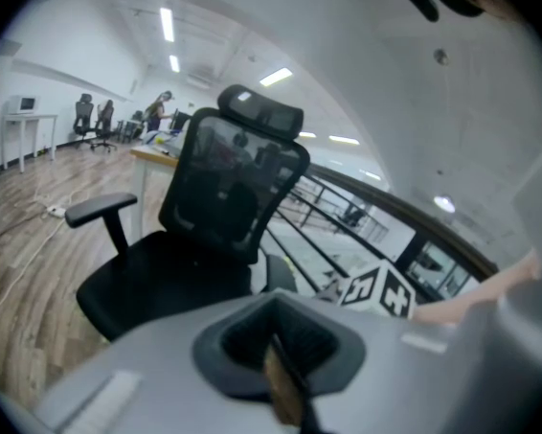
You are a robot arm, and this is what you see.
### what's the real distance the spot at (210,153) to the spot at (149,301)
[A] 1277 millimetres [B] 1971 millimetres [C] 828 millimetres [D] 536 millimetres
[D]

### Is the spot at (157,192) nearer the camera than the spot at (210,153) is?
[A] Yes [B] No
[B]

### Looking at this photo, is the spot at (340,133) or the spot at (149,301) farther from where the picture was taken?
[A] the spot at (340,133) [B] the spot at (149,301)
[A]

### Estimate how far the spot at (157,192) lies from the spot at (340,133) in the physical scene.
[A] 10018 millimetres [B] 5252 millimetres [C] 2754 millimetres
[B]

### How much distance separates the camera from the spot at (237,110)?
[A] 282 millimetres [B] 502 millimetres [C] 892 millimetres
[B]

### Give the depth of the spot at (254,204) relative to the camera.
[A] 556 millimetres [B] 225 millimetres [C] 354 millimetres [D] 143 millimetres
[A]

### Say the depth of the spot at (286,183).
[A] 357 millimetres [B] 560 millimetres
[B]

